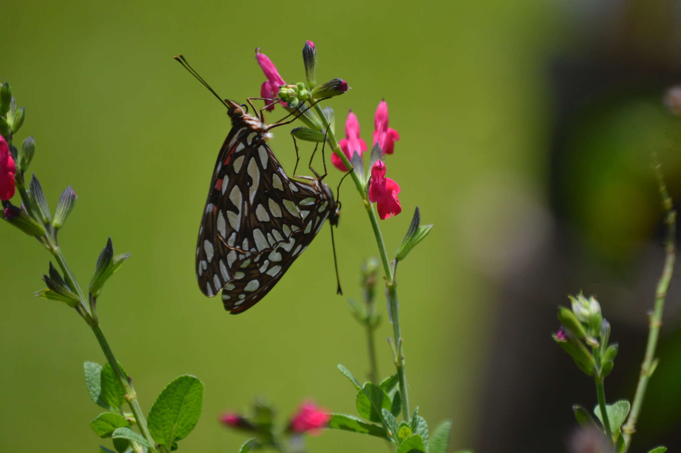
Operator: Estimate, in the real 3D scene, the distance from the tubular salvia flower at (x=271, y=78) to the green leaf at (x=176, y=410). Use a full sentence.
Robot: The Euclidean distance from the tubular salvia flower at (x=271, y=78) to the green leaf at (x=176, y=410) measures 3 inches.
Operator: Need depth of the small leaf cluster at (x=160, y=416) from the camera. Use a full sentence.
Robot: The depth of the small leaf cluster at (x=160, y=416) is 5 inches.
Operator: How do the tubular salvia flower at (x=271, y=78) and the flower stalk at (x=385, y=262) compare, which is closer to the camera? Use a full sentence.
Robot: Between the tubular salvia flower at (x=271, y=78) and the flower stalk at (x=385, y=262), the one closer to the camera is the flower stalk.
